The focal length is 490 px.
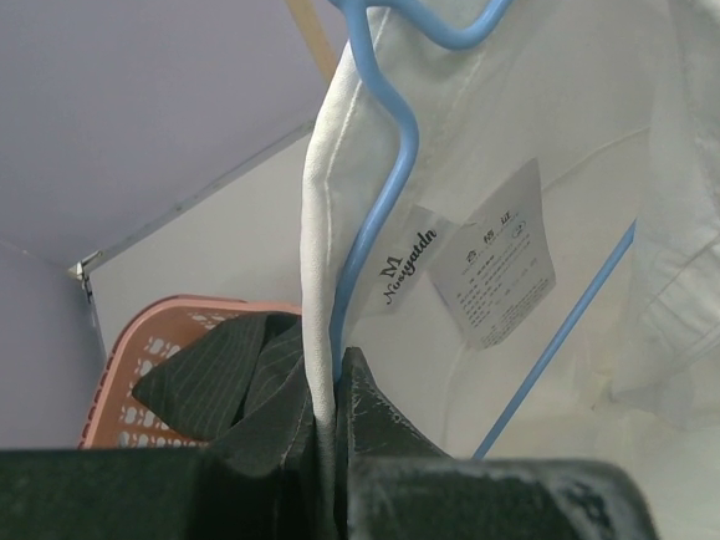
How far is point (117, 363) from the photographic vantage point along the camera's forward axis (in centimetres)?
43.7

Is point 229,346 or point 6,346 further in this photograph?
point 6,346

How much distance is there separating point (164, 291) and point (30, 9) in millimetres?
359

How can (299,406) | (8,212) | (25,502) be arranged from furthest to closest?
(8,212)
(299,406)
(25,502)

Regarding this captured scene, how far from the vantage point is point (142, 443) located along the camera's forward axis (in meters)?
0.456

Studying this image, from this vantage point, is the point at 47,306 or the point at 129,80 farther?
the point at 47,306

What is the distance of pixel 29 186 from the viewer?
0.627 metres

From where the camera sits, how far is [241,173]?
73.9 cm

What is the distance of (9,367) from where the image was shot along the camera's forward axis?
0.560 meters

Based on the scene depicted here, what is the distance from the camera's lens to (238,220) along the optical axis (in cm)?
69.7

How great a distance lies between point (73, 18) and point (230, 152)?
0.261m

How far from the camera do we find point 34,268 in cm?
69.6

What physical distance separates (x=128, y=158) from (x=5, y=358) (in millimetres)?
293

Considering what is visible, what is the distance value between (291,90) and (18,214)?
1.348ft

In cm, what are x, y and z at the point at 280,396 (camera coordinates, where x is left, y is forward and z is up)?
(1.7, 10.1, -2.6)

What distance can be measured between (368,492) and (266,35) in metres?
0.674

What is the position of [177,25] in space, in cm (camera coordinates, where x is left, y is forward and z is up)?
(21.2, 55.9, 28.3)

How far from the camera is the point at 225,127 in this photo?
27.31 inches

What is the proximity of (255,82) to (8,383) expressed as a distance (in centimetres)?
47.8

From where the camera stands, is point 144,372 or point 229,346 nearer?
point 229,346

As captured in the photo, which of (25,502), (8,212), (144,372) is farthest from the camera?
(8,212)

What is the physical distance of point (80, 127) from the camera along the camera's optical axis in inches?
23.59

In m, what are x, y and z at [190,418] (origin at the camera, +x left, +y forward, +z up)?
(0.147, 0.419, -0.130)
